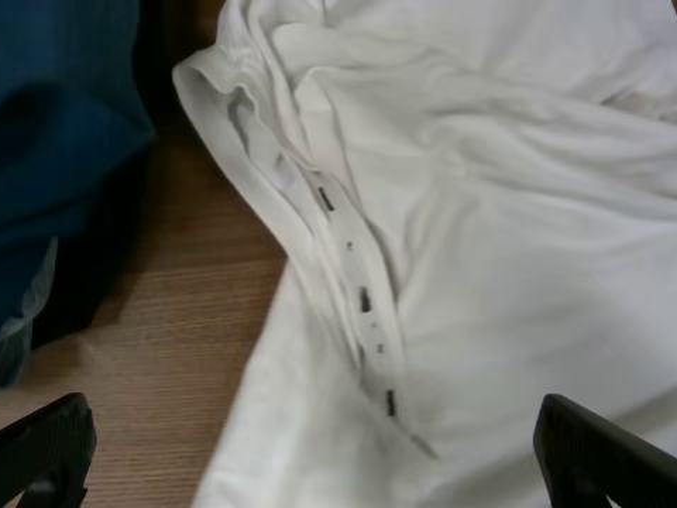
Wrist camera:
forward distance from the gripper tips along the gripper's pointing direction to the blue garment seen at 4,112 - 7.4 centimeters
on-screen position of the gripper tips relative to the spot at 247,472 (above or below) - above
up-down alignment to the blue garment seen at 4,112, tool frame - up by 5.0 centimeters
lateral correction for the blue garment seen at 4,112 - left by 9.6 centimeters
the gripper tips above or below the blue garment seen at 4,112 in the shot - below
